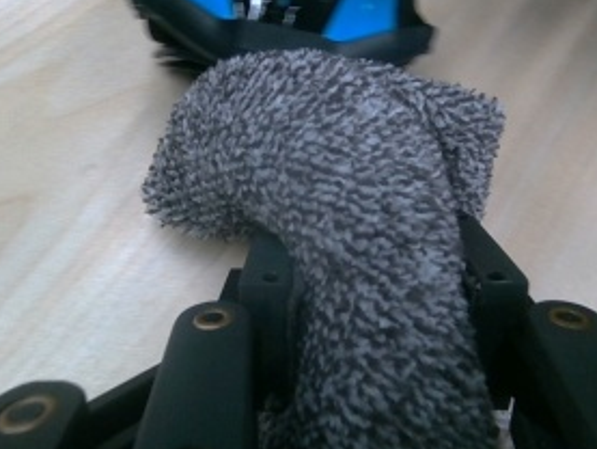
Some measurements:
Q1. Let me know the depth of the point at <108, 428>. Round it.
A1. Approximately 0.06 m.

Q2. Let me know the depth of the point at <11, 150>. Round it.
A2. Approximately 0.12 m.

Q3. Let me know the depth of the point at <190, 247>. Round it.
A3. Approximately 0.11 m.

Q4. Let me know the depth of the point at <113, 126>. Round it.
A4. Approximately 0.12 m.

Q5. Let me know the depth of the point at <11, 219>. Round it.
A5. Approximately 0.11 m.

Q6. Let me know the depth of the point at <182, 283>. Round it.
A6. Approximately 0.11 m.

